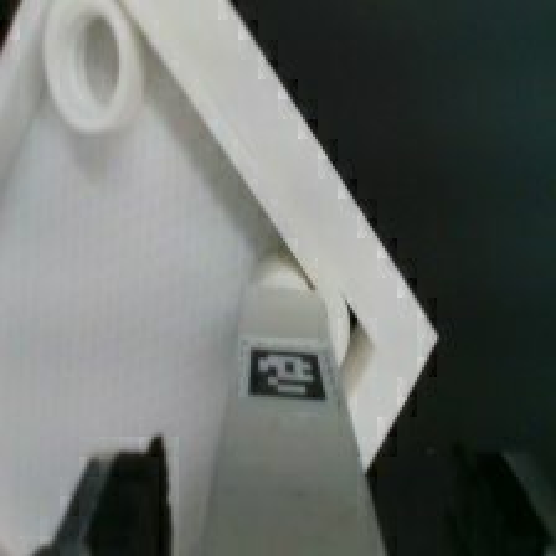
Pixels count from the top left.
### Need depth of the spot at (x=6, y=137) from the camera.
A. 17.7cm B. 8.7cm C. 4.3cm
A

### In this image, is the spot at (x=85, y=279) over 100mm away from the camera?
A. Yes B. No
A

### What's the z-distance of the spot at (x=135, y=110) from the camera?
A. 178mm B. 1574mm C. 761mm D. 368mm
A

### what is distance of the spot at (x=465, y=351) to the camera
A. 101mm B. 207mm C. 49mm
B

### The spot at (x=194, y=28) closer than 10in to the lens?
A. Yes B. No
A

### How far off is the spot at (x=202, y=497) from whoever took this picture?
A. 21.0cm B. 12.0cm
A

